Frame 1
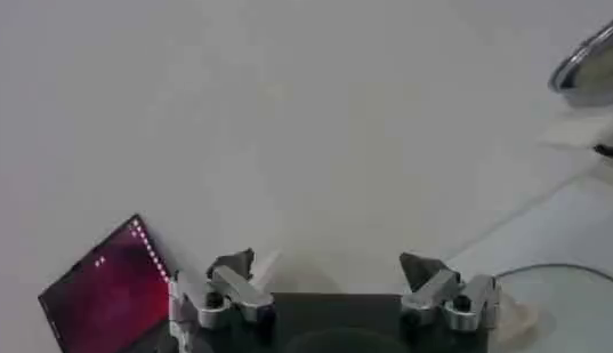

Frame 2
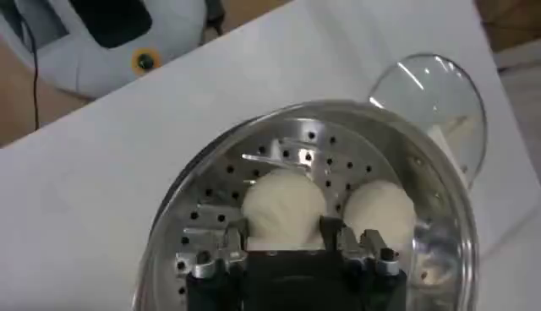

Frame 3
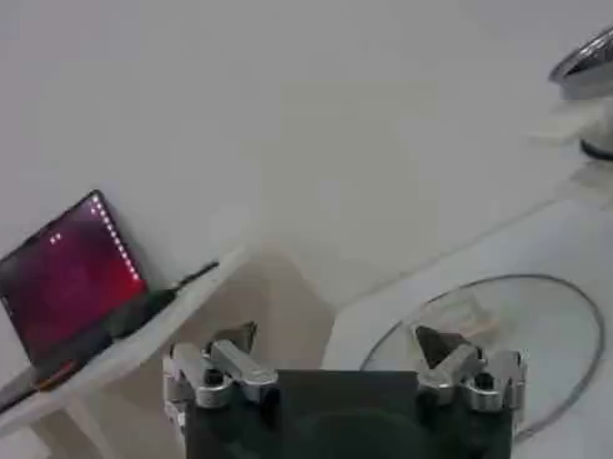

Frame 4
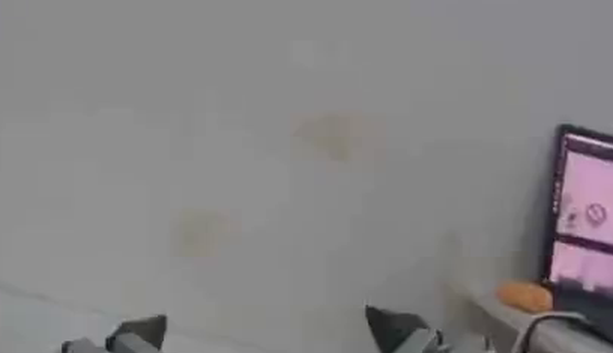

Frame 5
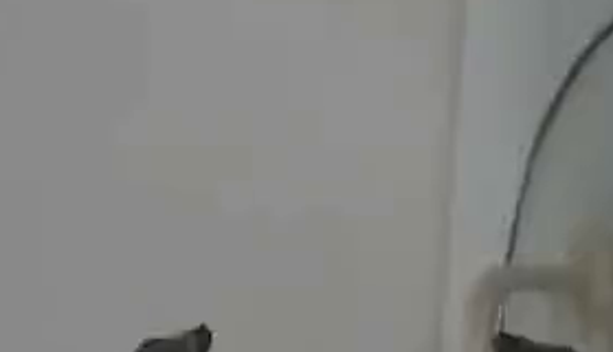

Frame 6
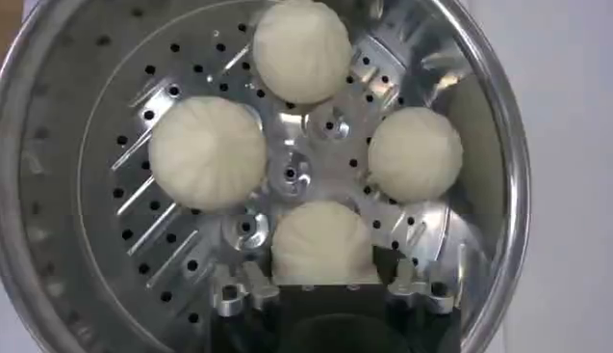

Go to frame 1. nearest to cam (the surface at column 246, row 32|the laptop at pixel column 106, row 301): the surface at column 246, row 32
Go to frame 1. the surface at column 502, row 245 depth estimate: 63cm
